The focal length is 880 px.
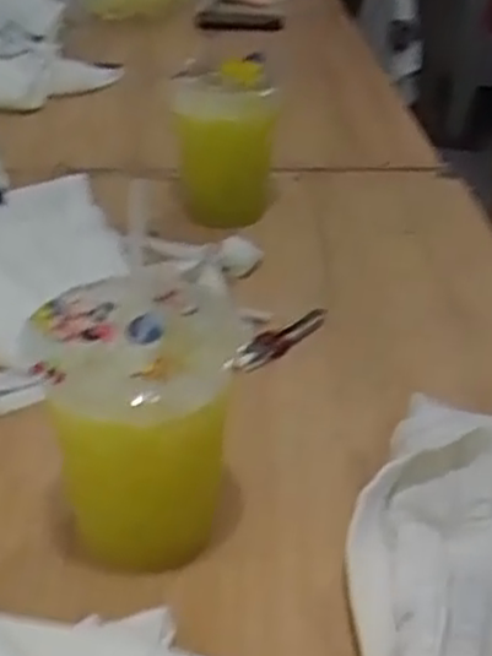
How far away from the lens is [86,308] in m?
0.49

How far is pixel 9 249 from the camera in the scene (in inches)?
30.22

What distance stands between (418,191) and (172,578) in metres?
0.58

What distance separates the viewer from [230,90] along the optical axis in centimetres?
82.7

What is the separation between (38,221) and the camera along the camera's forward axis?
82.7cm

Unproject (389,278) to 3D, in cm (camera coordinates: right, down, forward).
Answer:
(13.4, -4.6, 81.9)

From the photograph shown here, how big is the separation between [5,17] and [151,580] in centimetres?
101.5

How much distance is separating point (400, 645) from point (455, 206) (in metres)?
0.58

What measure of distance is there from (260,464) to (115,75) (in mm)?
825

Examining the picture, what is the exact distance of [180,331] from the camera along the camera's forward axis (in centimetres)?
47.7

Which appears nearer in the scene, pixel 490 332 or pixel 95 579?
pixel 95 579

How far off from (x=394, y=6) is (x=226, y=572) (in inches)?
83.59

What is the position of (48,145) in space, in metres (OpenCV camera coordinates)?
(-0.260, -0.241, 1.173)

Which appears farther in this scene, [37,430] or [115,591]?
[37,430]

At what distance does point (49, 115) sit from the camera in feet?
3.87

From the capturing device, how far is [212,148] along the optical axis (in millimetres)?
830

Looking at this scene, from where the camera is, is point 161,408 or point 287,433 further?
point 287,433

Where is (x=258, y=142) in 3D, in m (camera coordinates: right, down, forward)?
(0.012, -0.177, 0.842)

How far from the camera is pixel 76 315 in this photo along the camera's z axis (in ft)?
1.58

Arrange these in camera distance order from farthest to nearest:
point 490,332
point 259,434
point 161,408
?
point 490,332
point 259,434
point 161,408

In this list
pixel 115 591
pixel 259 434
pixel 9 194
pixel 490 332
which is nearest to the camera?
pixel 115 591

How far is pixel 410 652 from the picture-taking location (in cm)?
42.2

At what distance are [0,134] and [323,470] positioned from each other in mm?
756
